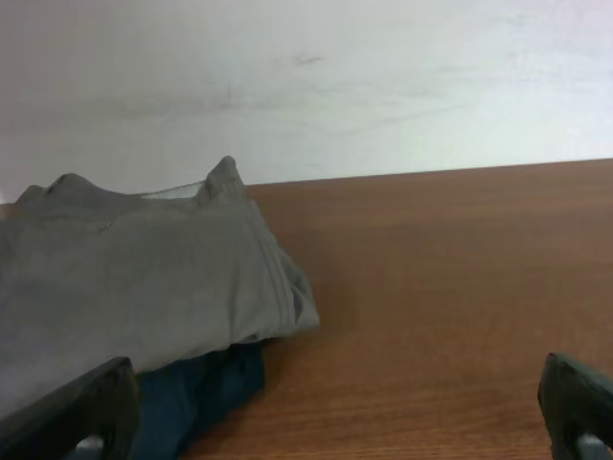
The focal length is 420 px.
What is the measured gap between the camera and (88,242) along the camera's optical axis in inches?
12.93

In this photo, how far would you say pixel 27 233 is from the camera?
13.69 inches

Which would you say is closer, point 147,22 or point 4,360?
point 4,360

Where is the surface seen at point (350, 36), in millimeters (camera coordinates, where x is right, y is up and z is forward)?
(57, 248, 529)

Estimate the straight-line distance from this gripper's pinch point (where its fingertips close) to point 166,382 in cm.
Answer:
18.9

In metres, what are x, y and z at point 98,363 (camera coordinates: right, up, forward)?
(-0.116, -0.075, 0.242)

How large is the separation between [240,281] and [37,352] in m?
0.120

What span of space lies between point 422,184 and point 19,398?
48.8 cm

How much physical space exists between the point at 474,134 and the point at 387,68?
0.158 meters

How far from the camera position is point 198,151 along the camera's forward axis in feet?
2.036

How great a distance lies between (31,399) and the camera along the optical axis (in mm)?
234

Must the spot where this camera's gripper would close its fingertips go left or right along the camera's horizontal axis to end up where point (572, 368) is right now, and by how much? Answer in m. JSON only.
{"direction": "right", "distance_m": 0.046}

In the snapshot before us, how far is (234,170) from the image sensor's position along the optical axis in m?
0.442

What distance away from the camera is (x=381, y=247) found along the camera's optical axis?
450mm

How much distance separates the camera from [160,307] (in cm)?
26.6

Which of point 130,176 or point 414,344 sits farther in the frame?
point 130,176

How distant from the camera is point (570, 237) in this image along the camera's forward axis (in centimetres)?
42.2

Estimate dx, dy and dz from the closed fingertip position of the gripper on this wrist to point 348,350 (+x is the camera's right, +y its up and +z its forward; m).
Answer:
(0.026, -0.062, 0.232)

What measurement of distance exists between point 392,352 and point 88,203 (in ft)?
1.013

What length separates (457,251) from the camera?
0.425 meters

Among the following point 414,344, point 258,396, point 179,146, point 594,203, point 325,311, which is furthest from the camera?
point 179,146

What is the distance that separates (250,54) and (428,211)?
0.307 m

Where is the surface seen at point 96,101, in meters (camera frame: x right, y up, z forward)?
(-0.287, 0.176, 0.594)

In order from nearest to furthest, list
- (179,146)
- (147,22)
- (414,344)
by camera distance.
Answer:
1. (414,344)
2. (147,22)
3. (179,146)

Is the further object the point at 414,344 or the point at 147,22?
the point at 147,22

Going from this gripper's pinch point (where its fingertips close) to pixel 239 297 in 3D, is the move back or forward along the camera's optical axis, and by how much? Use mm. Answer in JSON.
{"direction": "forward", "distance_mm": 183}

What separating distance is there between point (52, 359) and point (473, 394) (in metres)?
0.261
